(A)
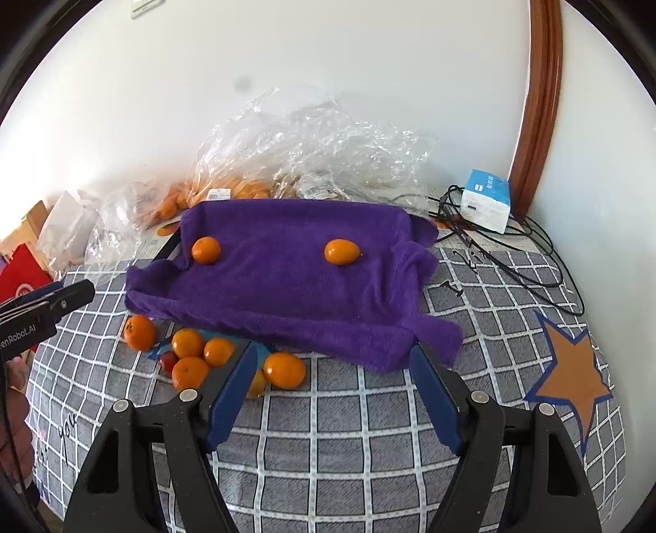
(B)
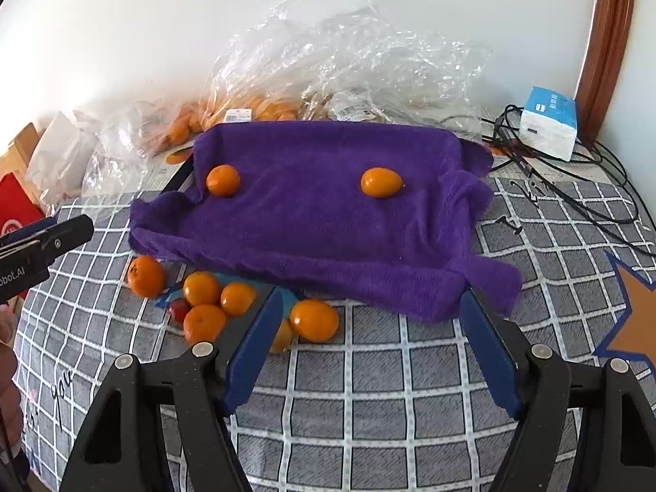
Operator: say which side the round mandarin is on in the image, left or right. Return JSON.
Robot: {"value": "left"}
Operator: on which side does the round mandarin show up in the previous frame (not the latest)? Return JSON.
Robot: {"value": "left"}
